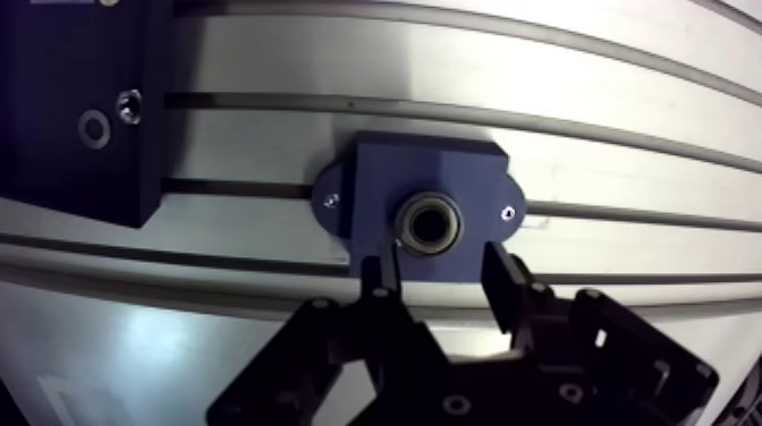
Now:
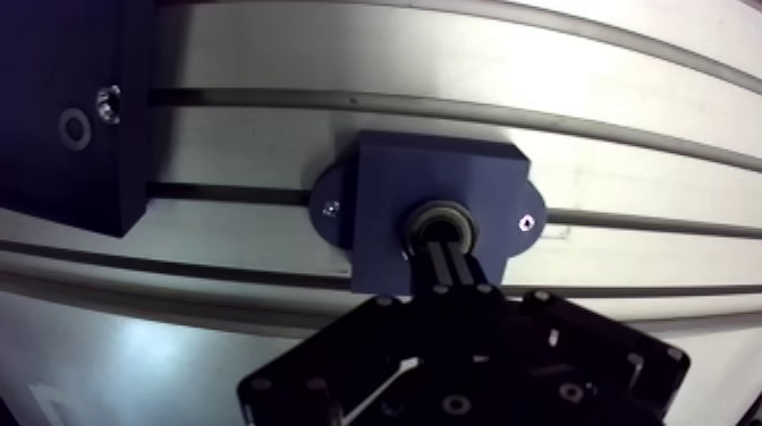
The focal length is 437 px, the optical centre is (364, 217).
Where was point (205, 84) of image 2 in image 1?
[217, 89]
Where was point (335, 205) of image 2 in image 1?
[334, 198]
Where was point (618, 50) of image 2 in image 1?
[590, 56]
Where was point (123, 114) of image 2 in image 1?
[142, 116]
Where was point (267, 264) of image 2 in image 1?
[271, 253]
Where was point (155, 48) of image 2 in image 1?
[172, 55]
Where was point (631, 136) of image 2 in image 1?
[604, 134]
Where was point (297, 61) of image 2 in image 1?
[301, 69]
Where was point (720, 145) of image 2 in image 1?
[690, 142]
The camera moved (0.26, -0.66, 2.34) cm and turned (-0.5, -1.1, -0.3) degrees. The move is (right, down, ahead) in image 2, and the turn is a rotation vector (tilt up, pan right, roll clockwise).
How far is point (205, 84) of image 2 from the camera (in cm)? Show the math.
Same point in image 1: (217, 89)
Lens distortion: too large to triangulate
Depth ≈ 18.9 cm
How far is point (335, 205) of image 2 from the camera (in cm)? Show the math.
Same point in image 1: (334, 198)
Lens distortion: small
With the camera's turn undone = (334, 198) rotated by (0.5, 1.1, 0.3) degrees = (343, 194)
Shift in y = 194 - 205 = -11 px
Pixels from centre = 194 - 217 = -23 px
Depth = (focal length × move down - pixels from centre × move ahead) / shift = (437 × (-0.66) - (-23) × 2.34) / (-11) = (-288.42 - (-53.82)) / (-11) = -234.6 / (-11) = 21.3 cm
